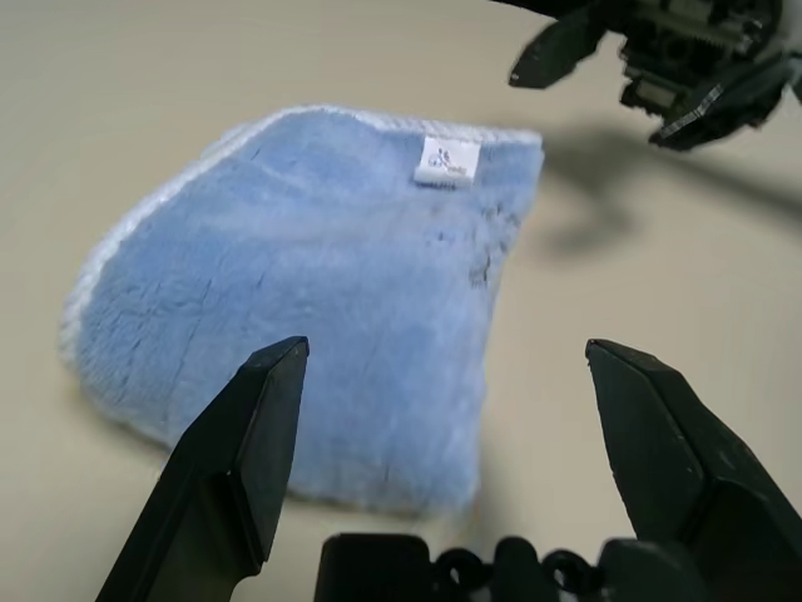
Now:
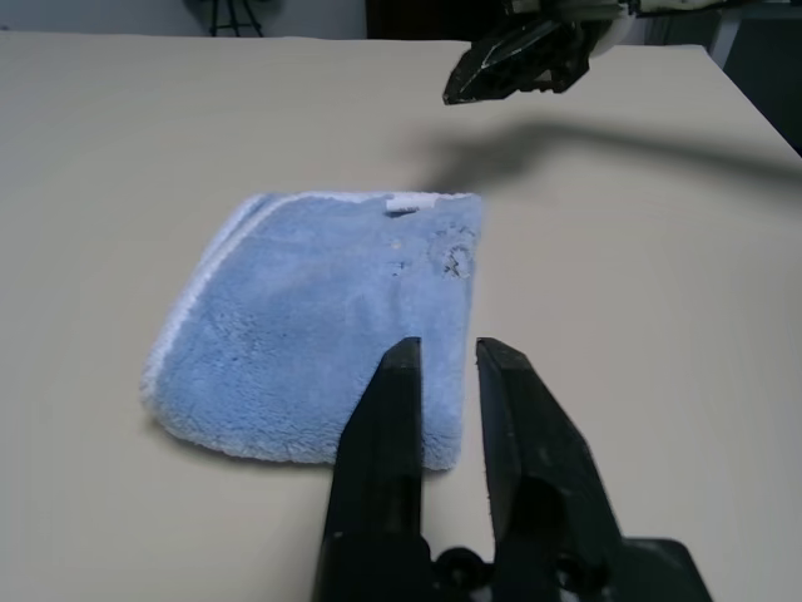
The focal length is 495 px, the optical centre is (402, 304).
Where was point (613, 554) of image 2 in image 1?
on the gripper
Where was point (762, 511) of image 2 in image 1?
out of view
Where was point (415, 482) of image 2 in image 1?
on the gripper
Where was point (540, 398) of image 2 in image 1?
on the gripper
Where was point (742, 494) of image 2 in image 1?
out of view
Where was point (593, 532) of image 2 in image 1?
on the gripper
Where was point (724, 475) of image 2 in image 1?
out of view
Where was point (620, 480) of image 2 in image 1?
out of view
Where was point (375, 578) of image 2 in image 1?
on the gripper
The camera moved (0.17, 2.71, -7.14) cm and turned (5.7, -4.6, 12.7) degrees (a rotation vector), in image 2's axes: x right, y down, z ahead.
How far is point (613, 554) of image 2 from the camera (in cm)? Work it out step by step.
In image 1: it moves with the camera, so can't triangulate
Depth by eye ≈ 5.9 cm
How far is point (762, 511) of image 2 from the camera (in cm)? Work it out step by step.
In image 1: out of view, so can't triangulate
Depth by eye ≈ 14.8 cm
